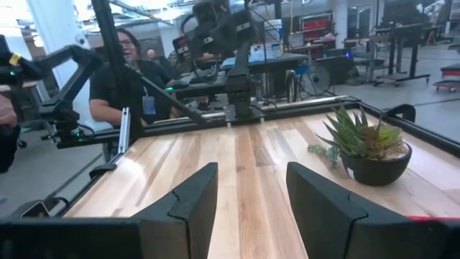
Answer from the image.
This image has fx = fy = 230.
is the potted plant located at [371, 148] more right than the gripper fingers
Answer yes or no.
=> Yes.
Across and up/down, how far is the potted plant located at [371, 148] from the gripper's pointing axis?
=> Right by 20.6 centimetres, down by 9.5 centimetres.
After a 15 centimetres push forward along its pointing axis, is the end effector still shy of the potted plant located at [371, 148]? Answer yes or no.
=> Yes.
